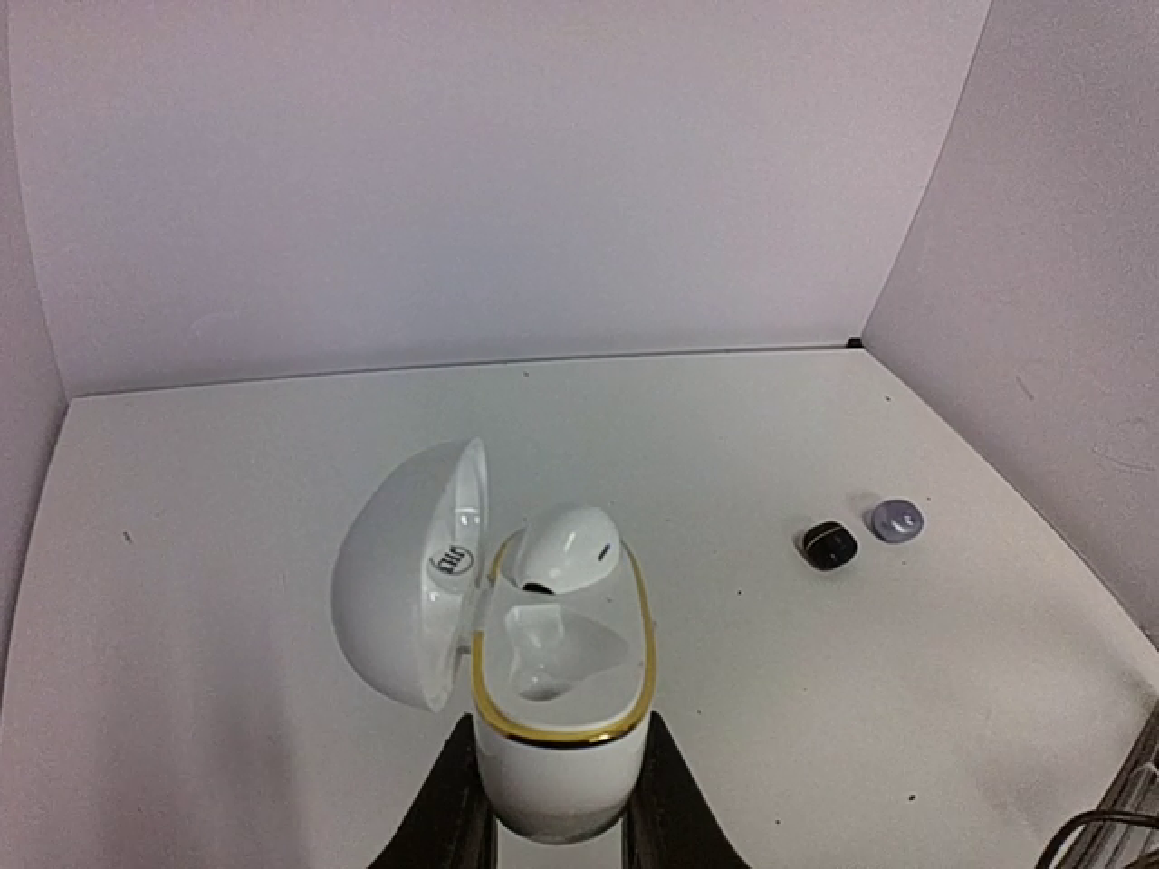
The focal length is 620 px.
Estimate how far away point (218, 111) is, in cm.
41.4
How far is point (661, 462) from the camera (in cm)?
60.1
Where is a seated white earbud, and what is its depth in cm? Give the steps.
Pixel: (569, 547)
Edge pixels: (518, 549), (620, 549)
Apparent size = 620 − 518 = 102 px
Actual size ≈ 1.5 cm
Depth = focal length × actual size / apparent size = 620 × 1.5 / 102 = 9.1 cm
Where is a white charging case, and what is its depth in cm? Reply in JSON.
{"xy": [562, 661], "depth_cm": 7.2}
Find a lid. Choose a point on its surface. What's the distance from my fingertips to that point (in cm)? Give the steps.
Where the fingertips would meet: pixel (561, 741), depth ≈ 9.3 cm
Lid: pixel (404, 589), depth ≈ 7.9 cm
Forward = object depth − fingertip depth = 7.9 − 9.3 = -1.4 cm
Right of the fingertips ≈ -2.1 cm
Down from the fingertips ≈ -3.0 cm
Distance = √(forward² + right² + down²) = √((-1.4)² + (-2.1)² + (-3.0)²) = 3.9 cm
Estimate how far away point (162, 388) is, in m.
0.544
